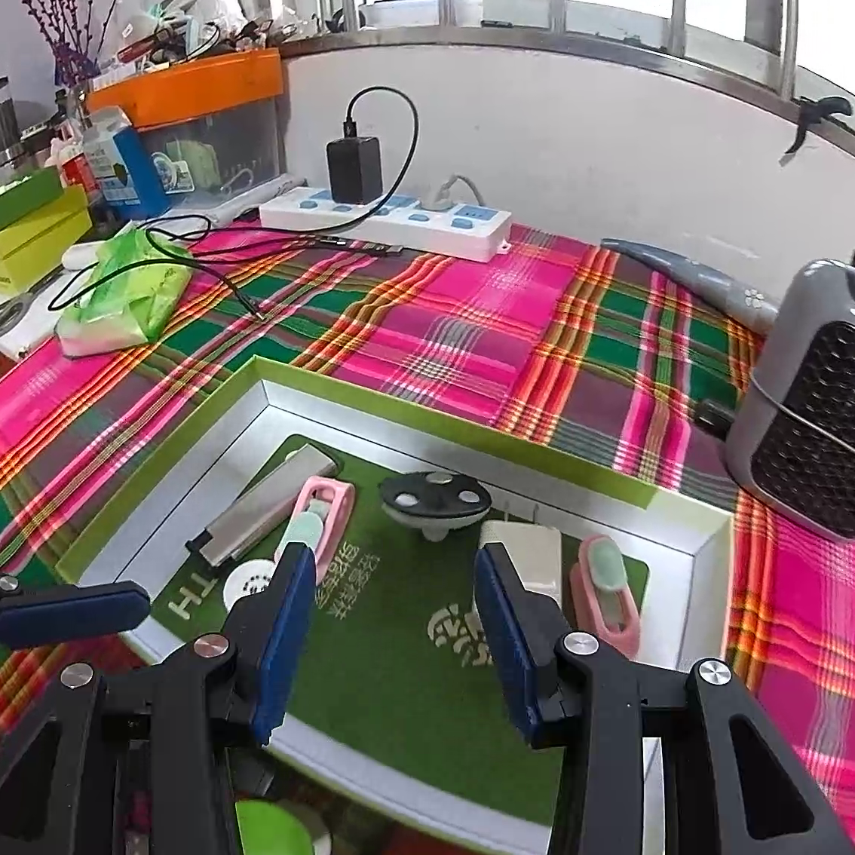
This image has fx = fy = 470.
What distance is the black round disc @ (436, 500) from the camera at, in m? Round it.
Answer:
About 0.18m.
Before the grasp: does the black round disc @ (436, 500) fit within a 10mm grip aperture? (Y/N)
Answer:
N
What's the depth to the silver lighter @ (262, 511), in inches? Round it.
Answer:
8in, roughly.
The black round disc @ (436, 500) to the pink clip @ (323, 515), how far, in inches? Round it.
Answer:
Close to 2in.
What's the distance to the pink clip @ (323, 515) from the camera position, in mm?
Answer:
It's roughly 184mm from the lens.
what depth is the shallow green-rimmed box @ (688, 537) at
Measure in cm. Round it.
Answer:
Somewhere near 17cm.
